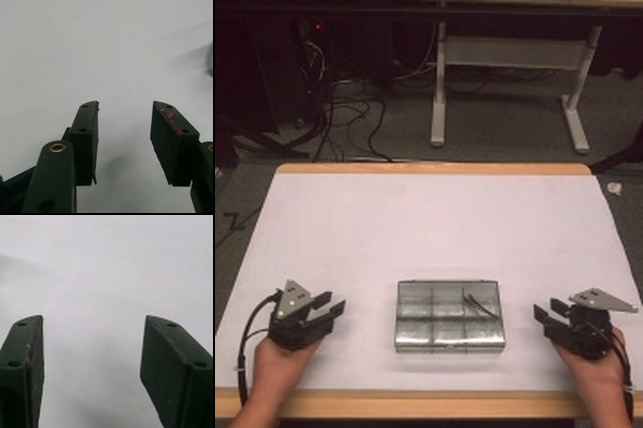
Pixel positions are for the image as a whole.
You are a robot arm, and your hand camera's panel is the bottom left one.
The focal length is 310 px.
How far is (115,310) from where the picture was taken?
162mm

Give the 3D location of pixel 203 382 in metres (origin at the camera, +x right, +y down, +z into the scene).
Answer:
(0.021, 0.014, 0.072)

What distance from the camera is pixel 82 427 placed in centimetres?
12.7

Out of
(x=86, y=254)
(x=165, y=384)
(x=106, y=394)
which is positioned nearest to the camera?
(x=165, y=384)

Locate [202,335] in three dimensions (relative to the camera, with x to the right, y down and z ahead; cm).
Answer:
(4.4, 0.7, 15.2)

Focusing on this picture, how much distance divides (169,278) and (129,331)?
0.135ft

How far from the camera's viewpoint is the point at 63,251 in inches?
7.45

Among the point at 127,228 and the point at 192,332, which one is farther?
the point at 127,228

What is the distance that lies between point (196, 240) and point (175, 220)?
2.2 cm

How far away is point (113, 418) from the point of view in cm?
12.9

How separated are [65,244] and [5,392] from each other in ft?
0.45

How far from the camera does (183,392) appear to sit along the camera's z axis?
73 millimetres

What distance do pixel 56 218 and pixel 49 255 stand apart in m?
0.04

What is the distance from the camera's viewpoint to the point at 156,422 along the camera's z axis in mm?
128

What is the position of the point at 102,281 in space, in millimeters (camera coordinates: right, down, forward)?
(-3, -22, 174)

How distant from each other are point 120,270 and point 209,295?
0.160ft

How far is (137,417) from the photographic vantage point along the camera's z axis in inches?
5.08

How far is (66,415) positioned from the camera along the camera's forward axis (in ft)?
0.42

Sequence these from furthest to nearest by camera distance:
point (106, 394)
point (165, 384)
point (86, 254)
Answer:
1. point (86, 254)
2. point (106, 394)
3. point (165, 384)

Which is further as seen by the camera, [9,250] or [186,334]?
[9,250]

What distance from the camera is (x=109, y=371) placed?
141 mm

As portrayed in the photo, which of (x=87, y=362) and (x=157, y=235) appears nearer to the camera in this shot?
(x=87, y=362)

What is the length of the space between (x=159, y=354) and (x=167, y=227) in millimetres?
133
